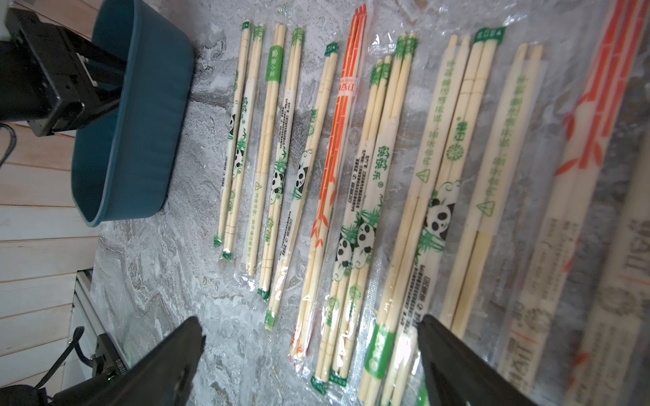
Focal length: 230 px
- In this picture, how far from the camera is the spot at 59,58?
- 0.187 m.
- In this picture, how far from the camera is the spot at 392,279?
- 0.131 m.
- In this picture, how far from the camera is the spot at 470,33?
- 0.119 m.
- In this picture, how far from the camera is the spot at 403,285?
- 0.128 m.
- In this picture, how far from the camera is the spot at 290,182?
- 0.182 m.
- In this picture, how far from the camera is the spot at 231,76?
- 0.233 m.
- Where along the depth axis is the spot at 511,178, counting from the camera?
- 0.105 m.
